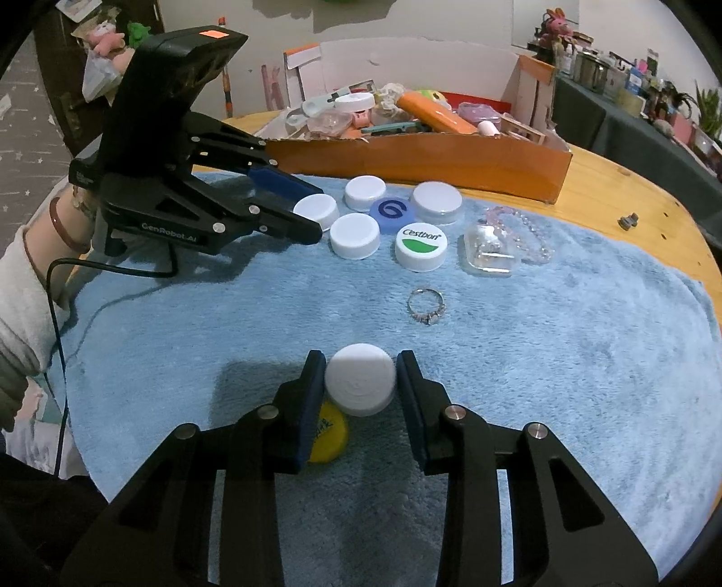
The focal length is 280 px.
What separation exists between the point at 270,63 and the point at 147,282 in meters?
1.361

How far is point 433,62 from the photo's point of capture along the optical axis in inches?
10.57

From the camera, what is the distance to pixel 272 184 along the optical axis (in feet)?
0.614

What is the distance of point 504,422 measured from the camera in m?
0.105

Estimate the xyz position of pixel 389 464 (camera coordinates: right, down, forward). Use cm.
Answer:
(1.3, 7.6, 10.2)

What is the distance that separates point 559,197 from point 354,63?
0.311 meters

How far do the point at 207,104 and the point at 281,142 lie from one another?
159.6cm

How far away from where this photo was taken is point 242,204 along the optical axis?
0.478 feet

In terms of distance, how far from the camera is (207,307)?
0.531 feet

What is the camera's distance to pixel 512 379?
0.117 metres

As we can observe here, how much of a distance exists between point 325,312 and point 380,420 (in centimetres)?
6.5

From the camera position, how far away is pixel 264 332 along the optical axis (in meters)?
0.148

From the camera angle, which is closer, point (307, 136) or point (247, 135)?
point (247, 135)

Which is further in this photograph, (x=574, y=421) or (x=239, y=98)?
(x=239, y=98)

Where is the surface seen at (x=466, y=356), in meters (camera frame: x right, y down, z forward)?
(0.053, 0.034, 0.128)

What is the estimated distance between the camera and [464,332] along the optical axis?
13.5cm

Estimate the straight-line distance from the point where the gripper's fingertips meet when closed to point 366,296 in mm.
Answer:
41

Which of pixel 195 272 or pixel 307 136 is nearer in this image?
pixel 195 272

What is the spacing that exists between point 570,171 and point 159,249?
0.442 m

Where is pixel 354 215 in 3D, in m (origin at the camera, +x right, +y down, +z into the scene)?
(-0.003, -0.047, 0.177)

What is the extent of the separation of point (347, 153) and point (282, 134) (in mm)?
106

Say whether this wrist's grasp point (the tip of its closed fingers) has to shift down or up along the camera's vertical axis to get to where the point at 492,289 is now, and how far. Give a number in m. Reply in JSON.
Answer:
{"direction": "up", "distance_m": 0.036}

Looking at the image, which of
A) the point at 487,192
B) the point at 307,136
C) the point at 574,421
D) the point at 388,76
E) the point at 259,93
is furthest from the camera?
the point at 259,93

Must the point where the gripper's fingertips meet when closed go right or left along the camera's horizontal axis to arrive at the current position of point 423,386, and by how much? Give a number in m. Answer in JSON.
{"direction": "right", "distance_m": 0.020}

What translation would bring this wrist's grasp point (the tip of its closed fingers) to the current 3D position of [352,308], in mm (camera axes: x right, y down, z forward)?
(-5, -25, 22)

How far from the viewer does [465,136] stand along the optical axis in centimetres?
16.5

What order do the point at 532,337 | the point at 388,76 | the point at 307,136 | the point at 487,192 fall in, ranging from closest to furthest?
the point at 532,337
the point at 487,192
the point at 307,136
the point at 388,76
